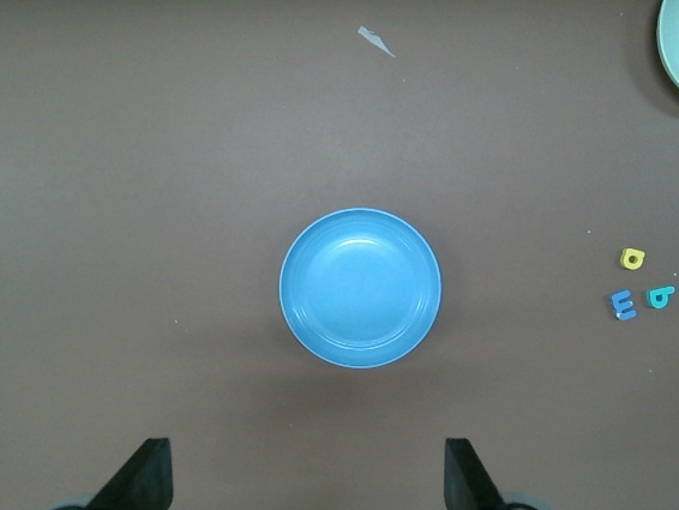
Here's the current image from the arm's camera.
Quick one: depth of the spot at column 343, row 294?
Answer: I'd estimate 58.2 centimeters.
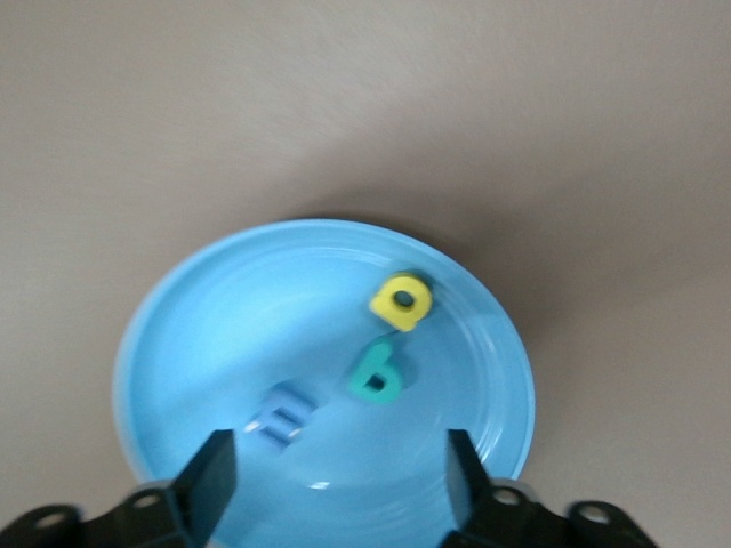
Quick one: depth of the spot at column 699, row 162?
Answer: I'd estimate 19.9 centimeters.
